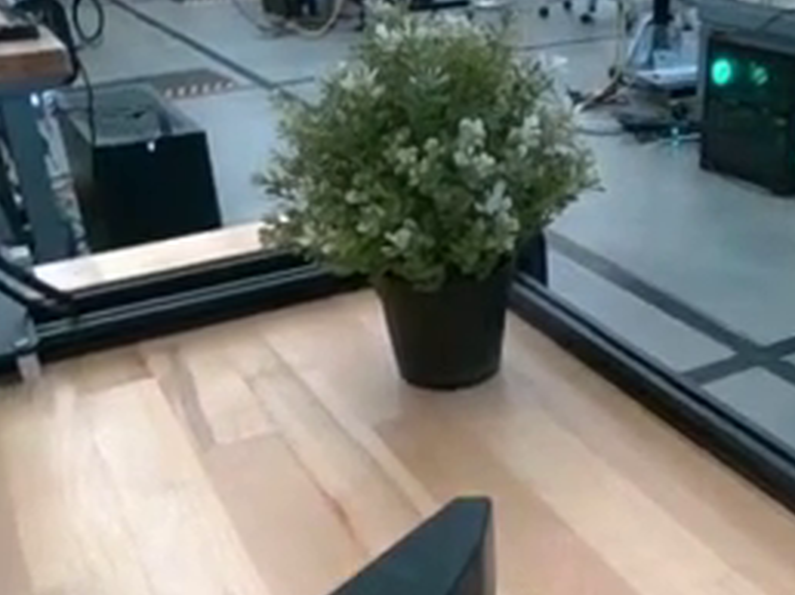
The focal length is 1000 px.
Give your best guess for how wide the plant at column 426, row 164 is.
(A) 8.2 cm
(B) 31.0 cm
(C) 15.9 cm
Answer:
(C)
